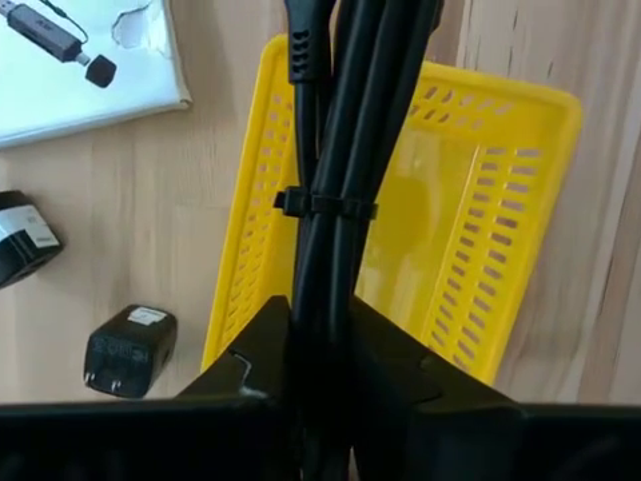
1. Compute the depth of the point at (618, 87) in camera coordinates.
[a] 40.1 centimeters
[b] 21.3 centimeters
[b]
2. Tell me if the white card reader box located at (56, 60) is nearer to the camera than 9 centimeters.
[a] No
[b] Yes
[a]
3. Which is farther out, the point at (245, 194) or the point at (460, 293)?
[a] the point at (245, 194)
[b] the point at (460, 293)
[b]
